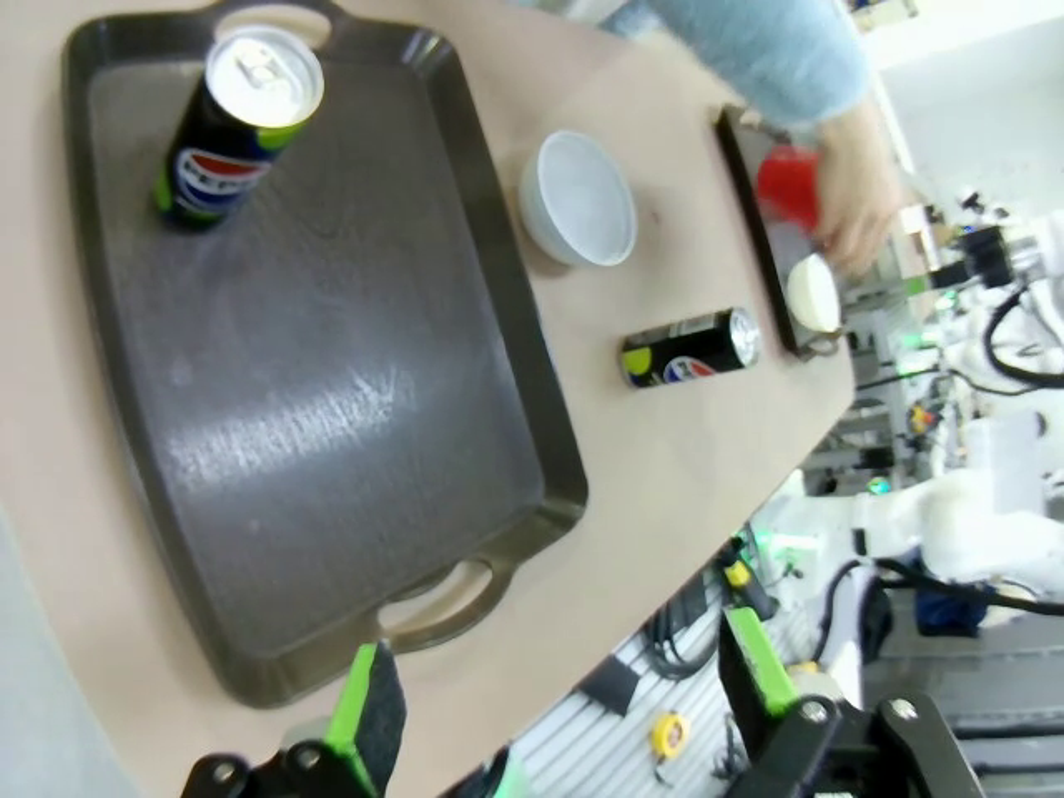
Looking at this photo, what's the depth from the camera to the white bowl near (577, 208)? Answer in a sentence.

Relative to the camera, the white bowl near (577, 208) sits at a depth of 50 centimeters.

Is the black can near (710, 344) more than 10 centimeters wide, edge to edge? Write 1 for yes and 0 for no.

0

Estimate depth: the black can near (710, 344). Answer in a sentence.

The black can near (710, 344) is at a depth of 46 centimeters.

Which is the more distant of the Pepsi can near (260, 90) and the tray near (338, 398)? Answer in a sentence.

Given the Pepsi can near (260, 90) and the tray near (338, 398), the farther one from the lens is the tray.

